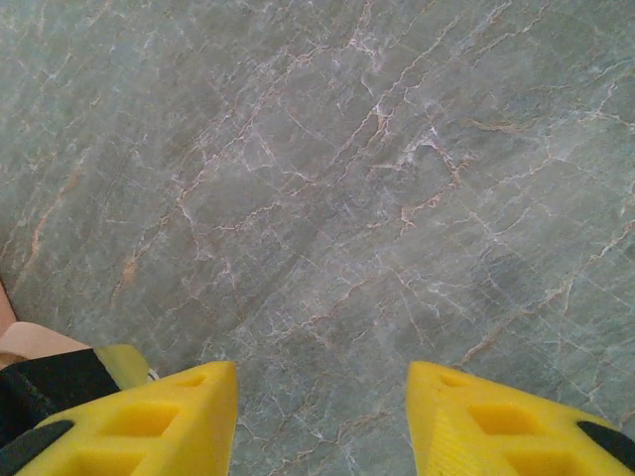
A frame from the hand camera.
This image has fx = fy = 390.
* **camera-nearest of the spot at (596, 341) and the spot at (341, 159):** The spot at (596, 341)
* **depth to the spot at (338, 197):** 8.2 inches
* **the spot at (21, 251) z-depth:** 12.7 inches
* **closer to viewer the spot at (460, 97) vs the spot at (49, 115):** The spot at (460, 97)
